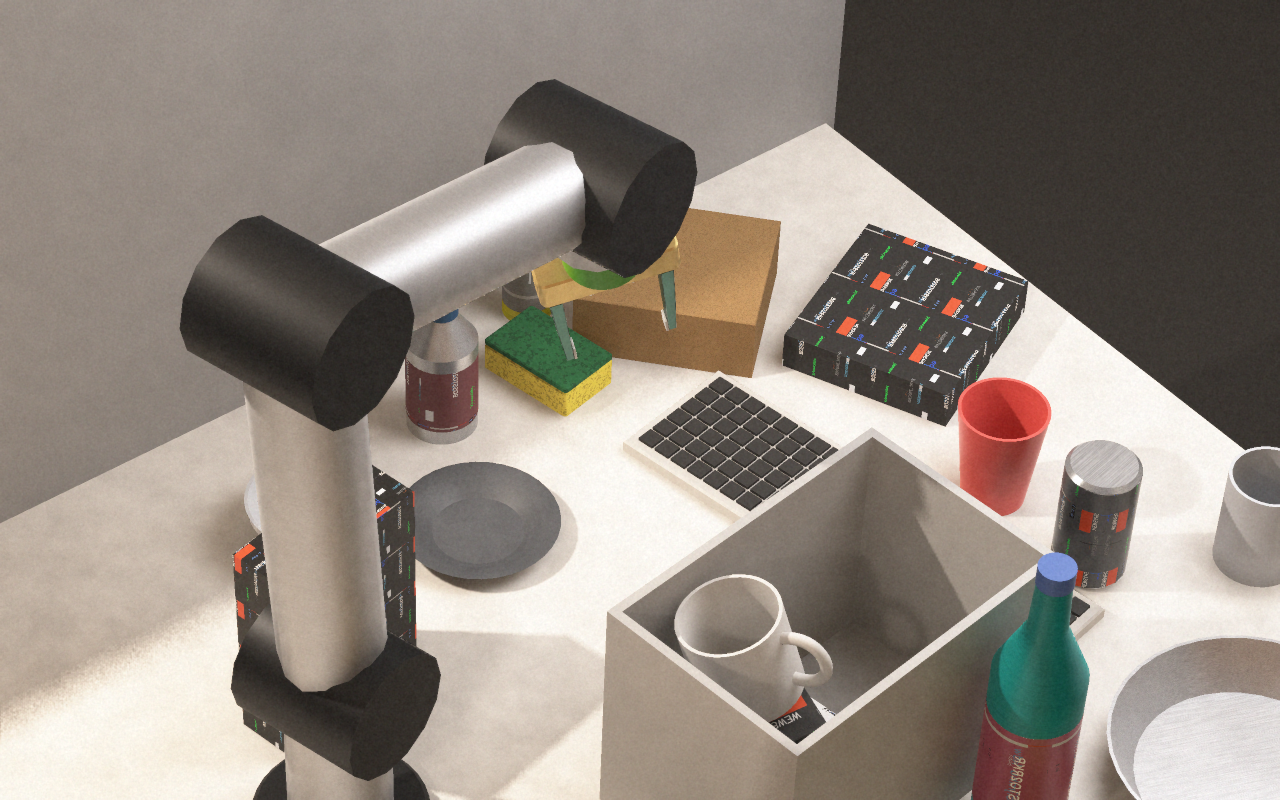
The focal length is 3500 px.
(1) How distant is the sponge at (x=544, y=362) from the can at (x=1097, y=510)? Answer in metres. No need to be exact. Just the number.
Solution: 0.5
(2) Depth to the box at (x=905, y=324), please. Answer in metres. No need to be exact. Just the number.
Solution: 3.2
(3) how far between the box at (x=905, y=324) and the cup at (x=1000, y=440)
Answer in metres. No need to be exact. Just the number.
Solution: 0.2
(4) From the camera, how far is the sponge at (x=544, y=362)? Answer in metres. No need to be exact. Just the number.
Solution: 3.1
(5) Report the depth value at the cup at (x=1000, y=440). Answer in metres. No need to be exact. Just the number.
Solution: 3.0
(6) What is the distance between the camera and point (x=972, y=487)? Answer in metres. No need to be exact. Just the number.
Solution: 3.1
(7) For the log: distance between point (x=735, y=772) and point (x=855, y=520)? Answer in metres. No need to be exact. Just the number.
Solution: 0.3
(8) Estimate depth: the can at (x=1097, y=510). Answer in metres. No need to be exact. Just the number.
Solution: 2.9
